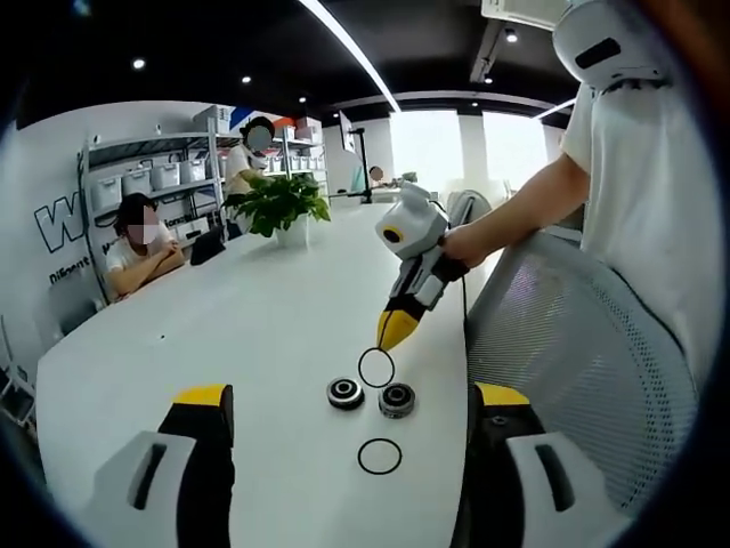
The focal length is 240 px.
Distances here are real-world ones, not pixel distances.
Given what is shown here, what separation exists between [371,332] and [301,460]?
0.239 meters

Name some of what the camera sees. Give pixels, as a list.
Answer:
- held rubber ring (376, 368)

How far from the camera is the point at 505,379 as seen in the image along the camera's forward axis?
238 millimetres

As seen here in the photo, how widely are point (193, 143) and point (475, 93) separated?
5202mm

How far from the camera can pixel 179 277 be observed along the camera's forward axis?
0.757 metres

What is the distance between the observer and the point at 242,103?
2774mm

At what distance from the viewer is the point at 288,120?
13.002ft

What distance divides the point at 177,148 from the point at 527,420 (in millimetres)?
3300

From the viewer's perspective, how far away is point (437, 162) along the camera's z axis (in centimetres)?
510.3

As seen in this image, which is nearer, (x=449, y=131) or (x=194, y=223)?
(x=194, y=223)

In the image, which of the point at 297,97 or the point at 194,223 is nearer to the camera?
the point at 194,223

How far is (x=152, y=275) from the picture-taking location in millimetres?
768

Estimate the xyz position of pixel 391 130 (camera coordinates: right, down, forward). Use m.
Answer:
(0.782, -3.647, 5.145)

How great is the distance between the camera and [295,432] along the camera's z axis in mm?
225

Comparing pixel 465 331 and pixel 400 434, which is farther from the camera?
pixel 465 331

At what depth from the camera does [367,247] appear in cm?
84.2

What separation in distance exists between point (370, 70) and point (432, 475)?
13.064 feet

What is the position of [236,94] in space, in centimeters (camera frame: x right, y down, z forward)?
(-194.5, -289.8, 259.7)
